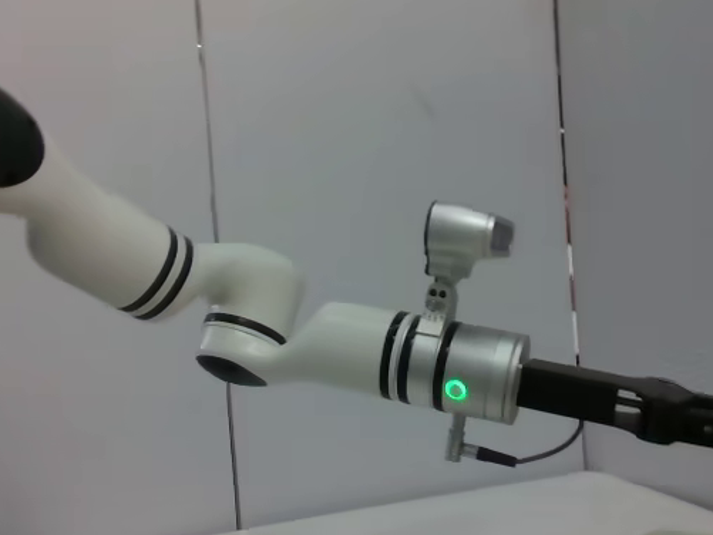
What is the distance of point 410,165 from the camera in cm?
93.9

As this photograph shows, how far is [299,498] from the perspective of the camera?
2.944ft

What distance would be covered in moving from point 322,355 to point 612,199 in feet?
1.588

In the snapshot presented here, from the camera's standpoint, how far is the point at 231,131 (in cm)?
88.3

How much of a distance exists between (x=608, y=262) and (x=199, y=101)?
0.464m

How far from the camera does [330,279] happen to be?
912 mm

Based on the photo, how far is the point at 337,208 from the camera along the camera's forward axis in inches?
36.00

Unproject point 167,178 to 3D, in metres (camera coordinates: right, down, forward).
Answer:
(-0.186, -0.088, 0.863)

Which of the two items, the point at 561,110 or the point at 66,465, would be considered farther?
the point at 561,110

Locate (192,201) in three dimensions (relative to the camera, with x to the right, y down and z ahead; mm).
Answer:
(-163, -66, 870)

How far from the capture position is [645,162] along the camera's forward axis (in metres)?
0.868

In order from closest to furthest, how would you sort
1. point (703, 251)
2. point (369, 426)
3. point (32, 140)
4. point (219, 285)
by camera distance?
point (32, 140) → point (219, 285) → point (703, 251) → point (369, 426)

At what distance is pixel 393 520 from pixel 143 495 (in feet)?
0.806

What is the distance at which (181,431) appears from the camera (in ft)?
2.837

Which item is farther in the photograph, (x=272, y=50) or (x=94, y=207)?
(x=272, y=50)

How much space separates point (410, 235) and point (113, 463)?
0.381 m

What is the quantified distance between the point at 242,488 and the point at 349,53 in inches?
18.37

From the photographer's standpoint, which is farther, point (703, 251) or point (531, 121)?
point (531, 121)

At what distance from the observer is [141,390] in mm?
854

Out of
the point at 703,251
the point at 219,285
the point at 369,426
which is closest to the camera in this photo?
the point at 219,285

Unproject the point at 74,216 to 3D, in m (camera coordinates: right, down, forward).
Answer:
(-0.163, -0.029, 0.510)

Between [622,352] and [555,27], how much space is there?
1.248ft

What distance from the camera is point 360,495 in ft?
3.008
